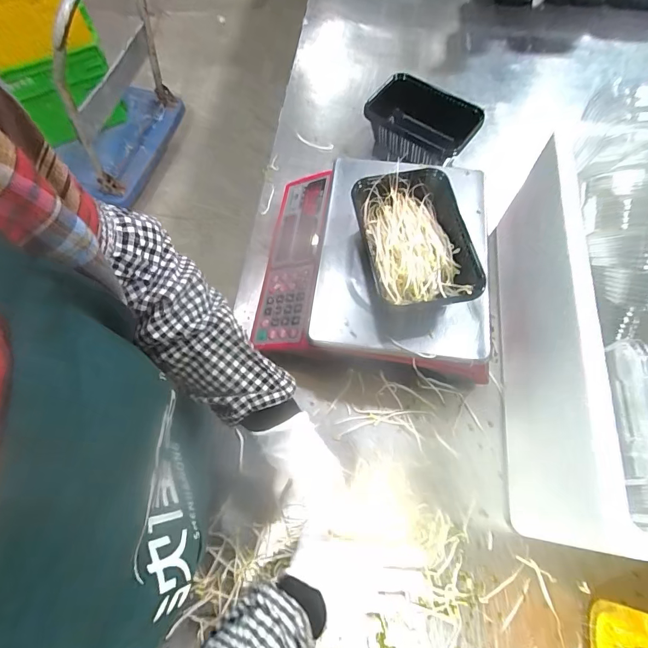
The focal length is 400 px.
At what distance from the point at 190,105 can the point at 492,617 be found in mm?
2250

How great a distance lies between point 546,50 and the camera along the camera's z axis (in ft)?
2.784

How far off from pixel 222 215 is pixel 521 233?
4.776ft

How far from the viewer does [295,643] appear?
0.333m

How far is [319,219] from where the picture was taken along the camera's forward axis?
61.6cm

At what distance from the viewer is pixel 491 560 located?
0.492 meters

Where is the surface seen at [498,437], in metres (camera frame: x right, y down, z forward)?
(0.242, 0.156, 0.560)

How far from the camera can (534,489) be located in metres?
0.509

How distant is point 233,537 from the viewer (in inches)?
19.60

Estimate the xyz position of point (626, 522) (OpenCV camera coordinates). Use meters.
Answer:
(0.329, 0.216, 0.439)

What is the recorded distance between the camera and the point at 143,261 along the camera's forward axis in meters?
0.336

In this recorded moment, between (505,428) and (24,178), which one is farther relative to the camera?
(505,428)

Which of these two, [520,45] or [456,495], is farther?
[520,45]

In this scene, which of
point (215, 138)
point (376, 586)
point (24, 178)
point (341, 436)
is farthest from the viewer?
point (215, 138)

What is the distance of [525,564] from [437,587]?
0.374 ft

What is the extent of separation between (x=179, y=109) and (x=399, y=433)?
1734mm

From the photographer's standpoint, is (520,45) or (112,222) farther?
(520,45)

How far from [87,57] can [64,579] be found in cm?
182.1

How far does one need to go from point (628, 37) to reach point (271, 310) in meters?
0.970

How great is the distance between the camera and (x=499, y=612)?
0.472m

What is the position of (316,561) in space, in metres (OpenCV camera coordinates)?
(-0.009, 0.286, 0.487)

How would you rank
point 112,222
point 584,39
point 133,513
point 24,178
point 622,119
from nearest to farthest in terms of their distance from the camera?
point 24,178 → point 133,513 → point 112,222 → point 622,119 → point 584,39

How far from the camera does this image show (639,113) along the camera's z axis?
15.76 inches
